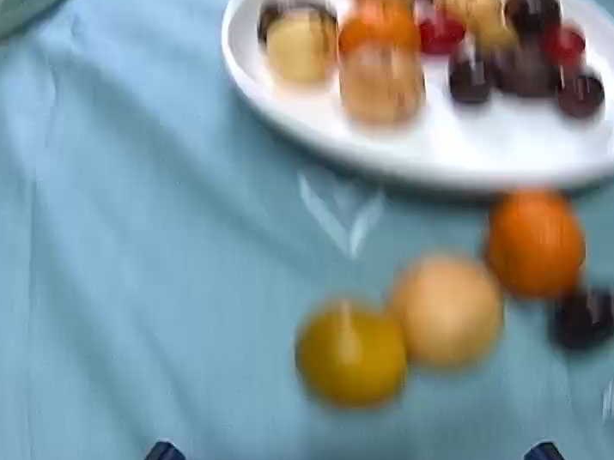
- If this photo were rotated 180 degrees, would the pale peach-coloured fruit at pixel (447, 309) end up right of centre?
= no
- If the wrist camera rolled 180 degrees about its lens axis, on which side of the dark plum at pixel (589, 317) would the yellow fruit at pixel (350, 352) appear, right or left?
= right
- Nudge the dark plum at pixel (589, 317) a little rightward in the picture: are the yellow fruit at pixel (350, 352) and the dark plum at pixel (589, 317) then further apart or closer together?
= further apart
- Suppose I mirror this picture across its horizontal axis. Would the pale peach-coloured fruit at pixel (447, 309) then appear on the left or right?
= right
